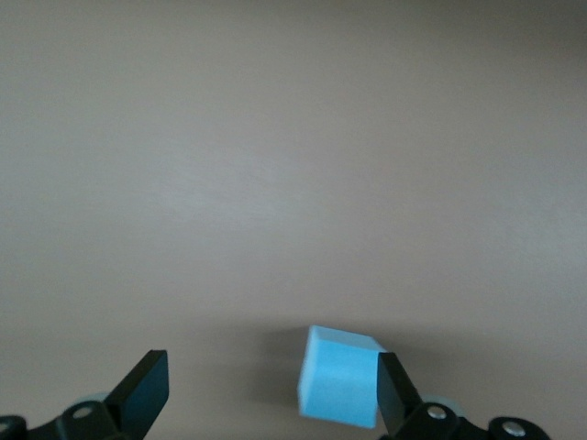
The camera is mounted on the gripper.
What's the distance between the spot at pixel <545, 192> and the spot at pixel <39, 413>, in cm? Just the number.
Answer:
53.6
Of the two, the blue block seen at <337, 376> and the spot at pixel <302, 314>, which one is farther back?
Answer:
spot at pixel <302, 314>
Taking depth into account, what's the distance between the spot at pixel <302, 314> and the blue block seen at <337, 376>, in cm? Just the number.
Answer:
6.9
